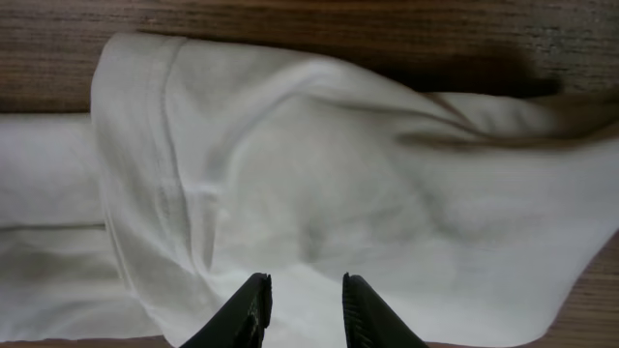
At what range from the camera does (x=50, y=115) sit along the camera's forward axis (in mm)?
127

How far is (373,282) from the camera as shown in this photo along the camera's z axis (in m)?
0.154

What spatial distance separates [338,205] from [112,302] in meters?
0.139

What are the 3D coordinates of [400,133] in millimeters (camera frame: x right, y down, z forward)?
(36, -15, 119)

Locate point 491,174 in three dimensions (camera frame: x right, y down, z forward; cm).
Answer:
(7.3, 0.1, 12.4)

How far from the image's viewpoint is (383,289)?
0.156 m

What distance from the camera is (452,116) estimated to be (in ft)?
0.380

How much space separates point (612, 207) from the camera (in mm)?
129

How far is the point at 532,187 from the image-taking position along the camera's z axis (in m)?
0.125

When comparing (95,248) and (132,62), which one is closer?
(132,62)

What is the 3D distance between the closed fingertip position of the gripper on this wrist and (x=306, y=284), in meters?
0.063

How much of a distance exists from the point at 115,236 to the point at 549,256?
0.203 meters

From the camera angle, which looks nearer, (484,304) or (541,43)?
(541,43)

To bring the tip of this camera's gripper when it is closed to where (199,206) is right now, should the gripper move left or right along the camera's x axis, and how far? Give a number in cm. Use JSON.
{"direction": "left", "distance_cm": 4.7}

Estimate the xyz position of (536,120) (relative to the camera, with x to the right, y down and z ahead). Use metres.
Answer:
(0.086, -0.020, 0.116)

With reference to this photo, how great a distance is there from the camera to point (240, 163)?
0.421 feet

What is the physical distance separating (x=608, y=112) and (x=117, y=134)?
188 mm

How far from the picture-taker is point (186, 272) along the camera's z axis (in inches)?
6.02

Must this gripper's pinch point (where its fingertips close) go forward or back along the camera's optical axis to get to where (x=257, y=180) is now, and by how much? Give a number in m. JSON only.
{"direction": "forward", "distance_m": 0.037}

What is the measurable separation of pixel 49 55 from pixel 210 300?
12.6cm

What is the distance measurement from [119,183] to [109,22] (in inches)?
2.47

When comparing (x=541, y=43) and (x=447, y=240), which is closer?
(x=541, y=43)

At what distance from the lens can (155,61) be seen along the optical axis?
111 mm

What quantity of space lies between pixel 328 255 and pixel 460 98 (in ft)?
0.284

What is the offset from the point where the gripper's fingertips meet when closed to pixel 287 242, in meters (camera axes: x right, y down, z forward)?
(-0.008, -0.003, 0.049)
